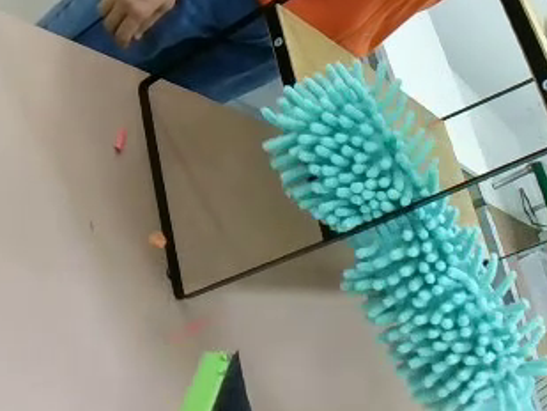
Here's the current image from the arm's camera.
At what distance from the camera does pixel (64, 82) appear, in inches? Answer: 20.0 inches.
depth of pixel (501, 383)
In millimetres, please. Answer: 422 millimetres.
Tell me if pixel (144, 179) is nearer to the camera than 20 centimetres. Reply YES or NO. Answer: NO.
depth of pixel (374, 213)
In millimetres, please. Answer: 406 millimetres.
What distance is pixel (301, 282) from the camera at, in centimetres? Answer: 70.0 centimetres.
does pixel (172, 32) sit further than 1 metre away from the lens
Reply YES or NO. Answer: NO.
